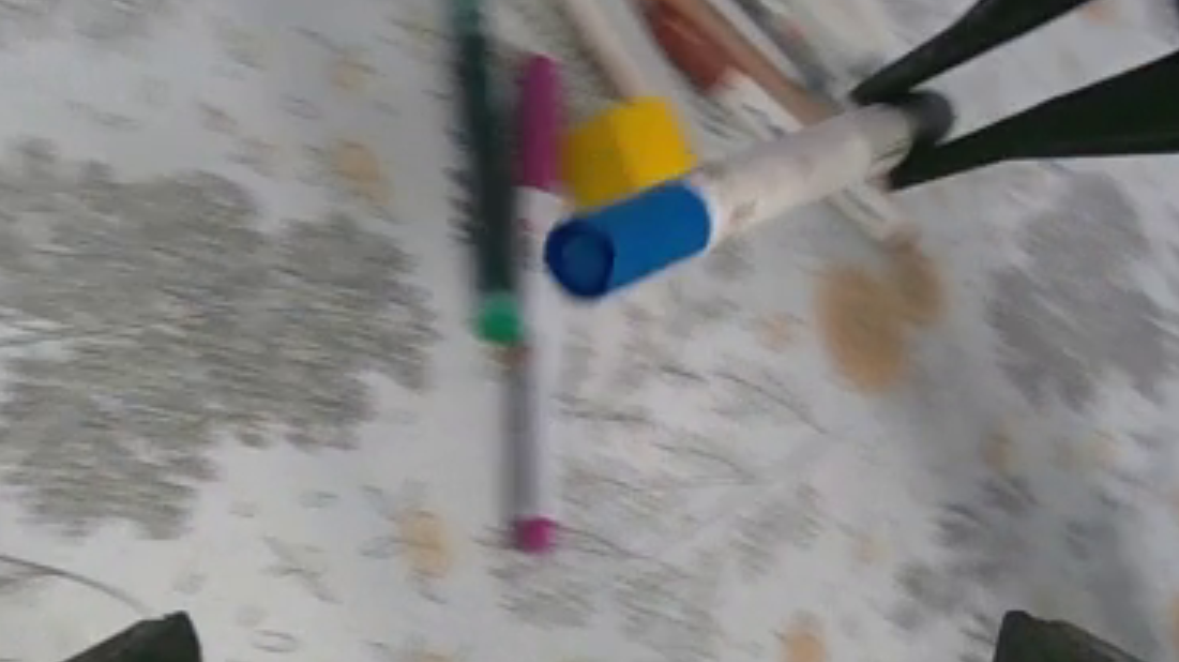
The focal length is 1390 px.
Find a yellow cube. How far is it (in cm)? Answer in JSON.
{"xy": [628, 149], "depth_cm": 38.3}
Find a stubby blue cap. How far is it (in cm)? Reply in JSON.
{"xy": [618, 245], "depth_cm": 23.8}
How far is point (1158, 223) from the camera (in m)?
0.638
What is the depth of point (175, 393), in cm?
30.8
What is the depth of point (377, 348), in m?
0.345
